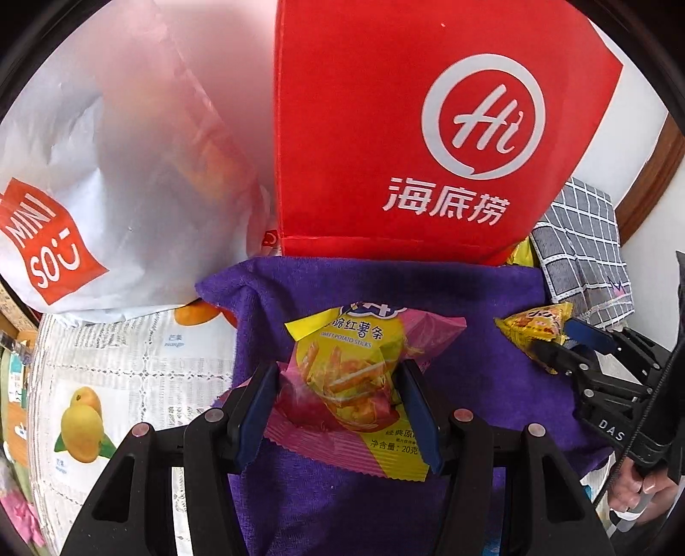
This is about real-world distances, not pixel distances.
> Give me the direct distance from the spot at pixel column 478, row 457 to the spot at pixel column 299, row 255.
6.5 inches
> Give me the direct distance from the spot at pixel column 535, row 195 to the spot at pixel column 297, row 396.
8.3 inches
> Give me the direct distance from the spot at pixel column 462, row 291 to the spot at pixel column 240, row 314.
6.9 inches
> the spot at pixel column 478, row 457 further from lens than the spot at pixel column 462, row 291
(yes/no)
no
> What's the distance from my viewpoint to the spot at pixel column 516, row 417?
6.6 inches
